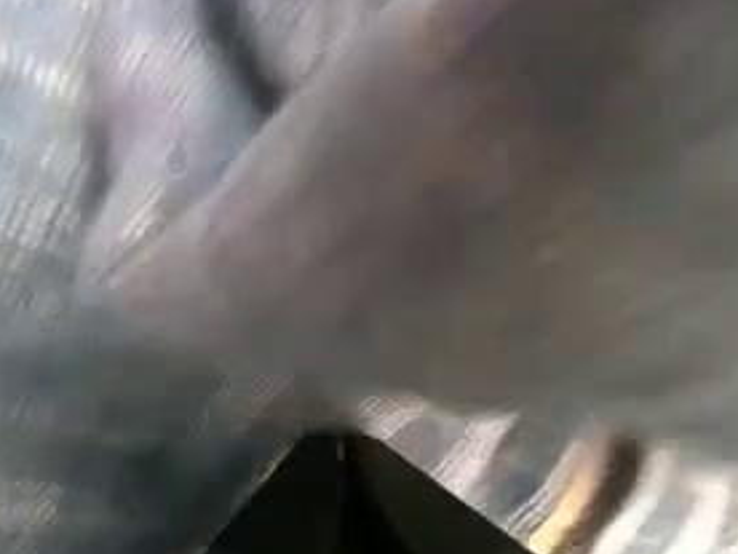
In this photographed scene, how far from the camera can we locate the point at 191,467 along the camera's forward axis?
110mm

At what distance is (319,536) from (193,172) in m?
0.054

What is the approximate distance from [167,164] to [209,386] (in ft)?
0.097

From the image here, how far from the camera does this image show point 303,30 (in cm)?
12.0

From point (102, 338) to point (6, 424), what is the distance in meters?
0.016

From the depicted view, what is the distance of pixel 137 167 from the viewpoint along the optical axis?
10.8 cm

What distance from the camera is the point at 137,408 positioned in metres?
0.107

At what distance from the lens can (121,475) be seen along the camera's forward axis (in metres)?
0.105

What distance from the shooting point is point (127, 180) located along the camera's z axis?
10.8 centimetres

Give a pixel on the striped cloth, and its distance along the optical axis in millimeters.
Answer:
[316,386], 122 millimeters

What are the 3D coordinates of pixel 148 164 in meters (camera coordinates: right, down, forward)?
(-0.028, -0.014, 0.109)

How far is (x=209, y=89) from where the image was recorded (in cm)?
11.3

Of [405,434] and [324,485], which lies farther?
[405,434]

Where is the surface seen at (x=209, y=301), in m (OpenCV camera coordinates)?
(-0.021, 0.003, 0.111)

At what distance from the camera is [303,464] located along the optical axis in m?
0.095
